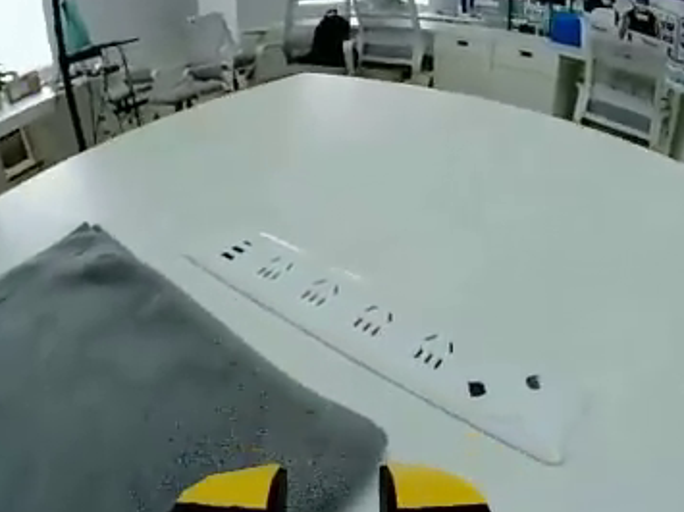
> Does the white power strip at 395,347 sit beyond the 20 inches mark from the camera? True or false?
False
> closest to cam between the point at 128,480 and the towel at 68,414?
The point at 128,480
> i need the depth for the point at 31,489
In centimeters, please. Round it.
14 centimeters
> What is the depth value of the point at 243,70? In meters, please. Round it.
3.19 meters
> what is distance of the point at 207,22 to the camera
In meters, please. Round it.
2.78 meters
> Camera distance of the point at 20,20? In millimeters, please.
2647 millimeters
